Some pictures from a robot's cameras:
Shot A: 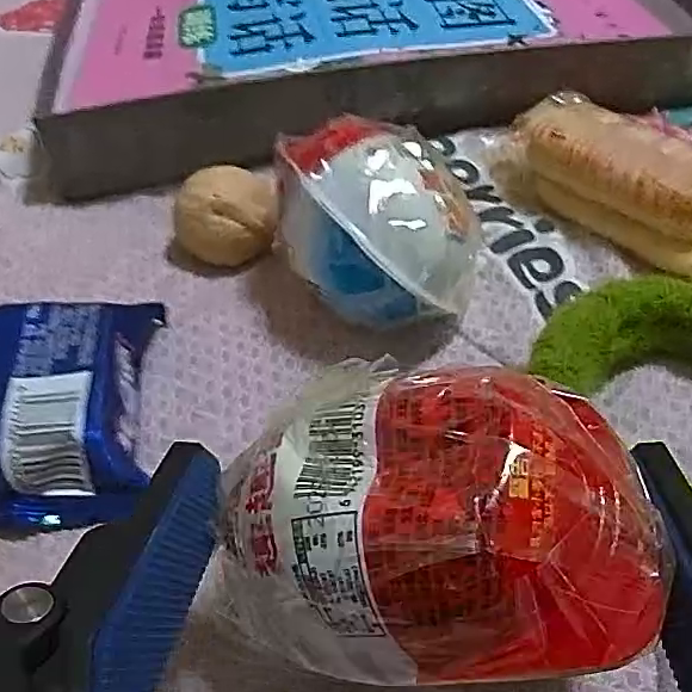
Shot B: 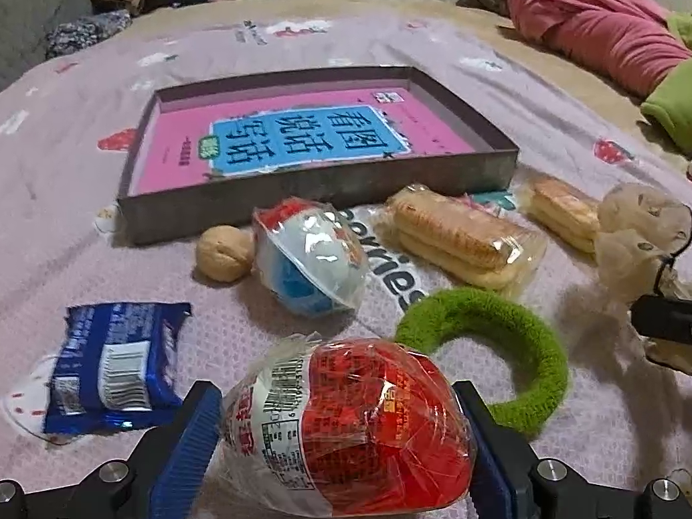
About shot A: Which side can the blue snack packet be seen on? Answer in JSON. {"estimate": "left"}
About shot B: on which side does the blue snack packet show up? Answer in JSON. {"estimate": "left"}
